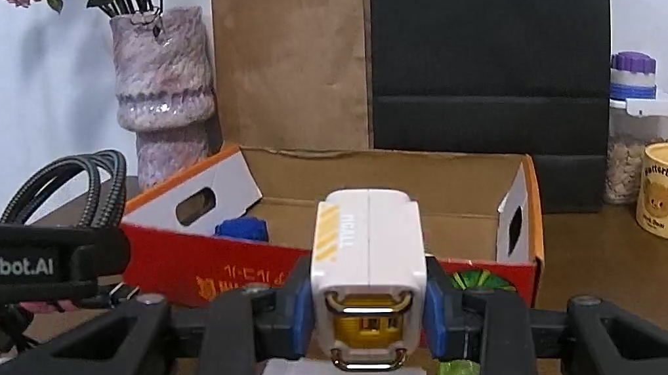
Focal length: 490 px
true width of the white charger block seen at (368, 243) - 0.030 meters
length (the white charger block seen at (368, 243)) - 0.055 meters
